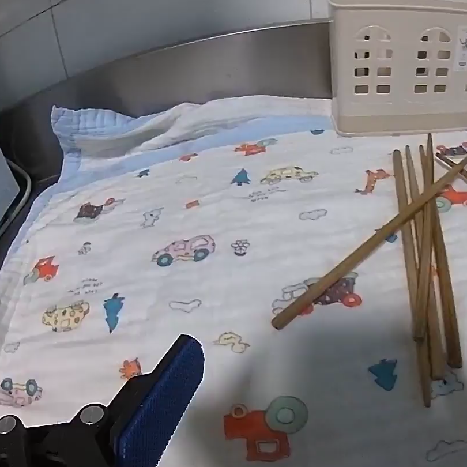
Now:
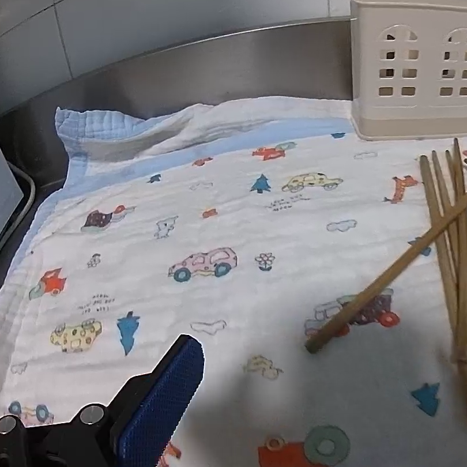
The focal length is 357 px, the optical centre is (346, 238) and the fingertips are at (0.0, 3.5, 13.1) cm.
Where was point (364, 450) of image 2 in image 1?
[322, 420]
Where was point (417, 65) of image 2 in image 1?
[391, 64]
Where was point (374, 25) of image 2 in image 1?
[350, 26]
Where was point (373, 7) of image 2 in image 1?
[348, 9]
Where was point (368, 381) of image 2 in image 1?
[328, 356]
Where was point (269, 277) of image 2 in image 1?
[243, 261]
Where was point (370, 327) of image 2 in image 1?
[333, 306]
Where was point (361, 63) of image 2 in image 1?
[338, 63]
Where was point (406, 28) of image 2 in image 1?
[380, 28]
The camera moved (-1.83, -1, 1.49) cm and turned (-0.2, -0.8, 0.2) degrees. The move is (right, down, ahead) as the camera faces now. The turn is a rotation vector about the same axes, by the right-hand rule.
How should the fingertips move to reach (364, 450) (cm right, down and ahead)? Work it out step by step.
Same point in image 1: (322, 420)
Lens distortion: too large to triangulate
Estimated depth ≈ 14.8 cm
Right of the camera ≈ 0.9 cm
Down from the camera ≈ 10.1 cm
From the fingertips = (right, down, depth) - fingertips = (0.9, 10.1, 14.8) - (0.0, 3.5, 13.1) = (0.9, 6.6, 1.7) cm
Between the fingers? no
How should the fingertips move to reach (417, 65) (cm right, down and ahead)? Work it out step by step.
Same point in image 1: (391, 64)
Lens distortion: too large to triangulate
Estimated depth ≈ 30.1 cm
Right of the camera ≈ 6.6 cm
Down from the camera ≈ -16.2 cm
From the fingertips = (right, down, depth) - fingertips = (6.6, -16.2, 30.1) - (0.0, 3.5, 13.1) = (6.6, -19.7, 17.0) cm
Between the fingers? no
